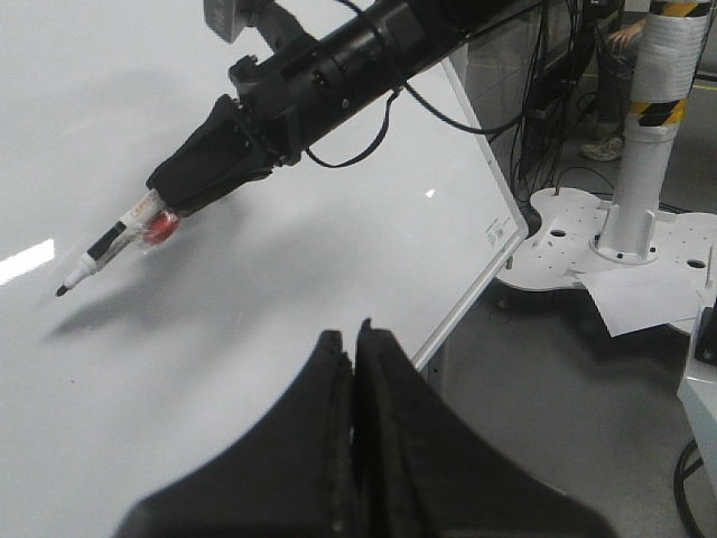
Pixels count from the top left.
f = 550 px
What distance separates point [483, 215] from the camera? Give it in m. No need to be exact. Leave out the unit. 0.75
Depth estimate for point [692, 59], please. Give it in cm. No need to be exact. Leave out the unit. 146
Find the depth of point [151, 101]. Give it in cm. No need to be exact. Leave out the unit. 44
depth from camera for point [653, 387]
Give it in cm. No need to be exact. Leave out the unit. 156
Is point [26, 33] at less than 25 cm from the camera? no
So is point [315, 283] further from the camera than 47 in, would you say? no
